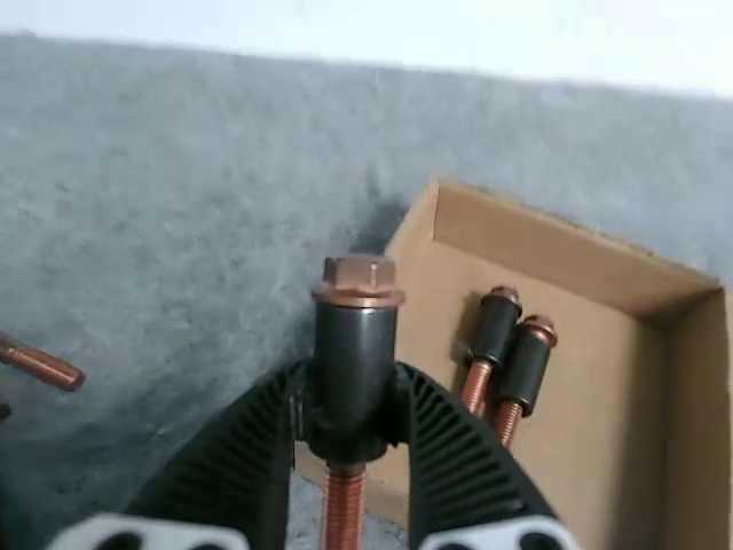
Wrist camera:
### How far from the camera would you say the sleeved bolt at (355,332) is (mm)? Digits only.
113

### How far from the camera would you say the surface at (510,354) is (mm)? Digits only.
247

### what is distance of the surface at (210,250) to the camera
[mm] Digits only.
275

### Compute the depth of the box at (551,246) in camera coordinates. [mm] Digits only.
272

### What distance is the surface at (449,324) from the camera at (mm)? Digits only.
263

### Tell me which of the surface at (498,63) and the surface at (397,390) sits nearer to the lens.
surface at (397,390)

